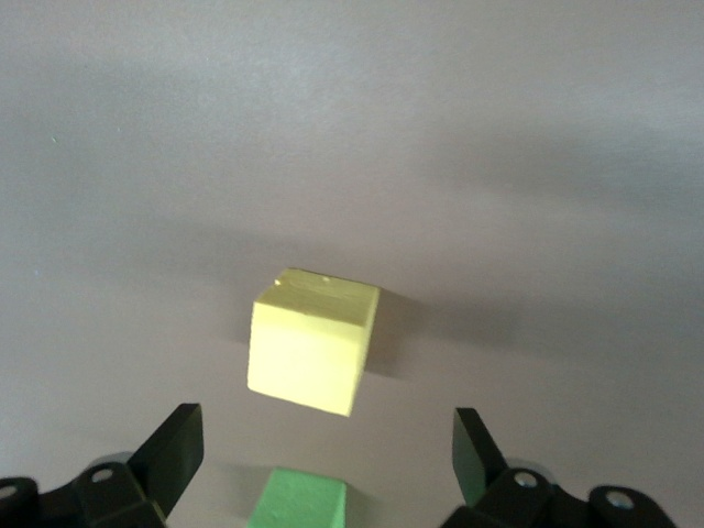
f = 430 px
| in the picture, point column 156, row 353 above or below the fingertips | above |
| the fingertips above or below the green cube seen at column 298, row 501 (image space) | above |
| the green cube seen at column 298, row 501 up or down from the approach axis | down |
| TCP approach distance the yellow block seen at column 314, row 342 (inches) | 2.9 |
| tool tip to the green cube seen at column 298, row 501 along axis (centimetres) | 14.7 |
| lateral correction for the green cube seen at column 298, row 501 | left |
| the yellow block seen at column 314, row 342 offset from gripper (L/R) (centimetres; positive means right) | -1.3 |
